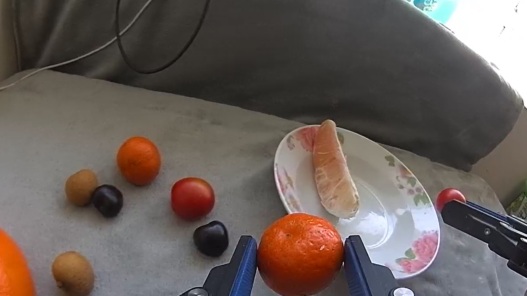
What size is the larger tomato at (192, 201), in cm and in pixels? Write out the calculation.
Actual span ≈ 3.0 cm
Edges: (192, 177), (192, 220)
Apparent span = 220 - 177 = 43 px
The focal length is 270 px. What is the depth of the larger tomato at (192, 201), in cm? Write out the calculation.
Distance from the camera = focal length × actual span / apparent span = 270 × 3.0 / 43 = 18.8 cm
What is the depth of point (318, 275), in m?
0.108
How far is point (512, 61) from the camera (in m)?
1.145
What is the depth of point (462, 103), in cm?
37.7
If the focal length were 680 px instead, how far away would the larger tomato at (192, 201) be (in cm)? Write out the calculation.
Distance from the camera = focal length × actual span / apparent span = 680 × 3.0 / 43 = 47.4 cm
